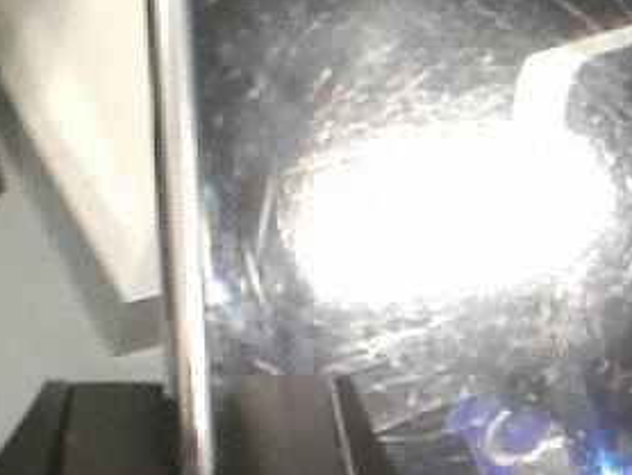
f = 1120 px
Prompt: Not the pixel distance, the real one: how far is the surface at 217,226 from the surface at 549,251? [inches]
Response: I'd say 2.5 in.

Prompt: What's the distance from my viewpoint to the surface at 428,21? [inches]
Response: Maybe 7.6 in.

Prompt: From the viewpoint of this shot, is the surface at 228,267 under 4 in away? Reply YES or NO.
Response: NO.

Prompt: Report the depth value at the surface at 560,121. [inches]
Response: Somewhere near 7.8 in.

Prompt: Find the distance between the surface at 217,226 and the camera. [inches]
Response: 6.8 in or so.

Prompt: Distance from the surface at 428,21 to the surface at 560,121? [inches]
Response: 1.1 in

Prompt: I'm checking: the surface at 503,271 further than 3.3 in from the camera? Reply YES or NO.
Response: YES.

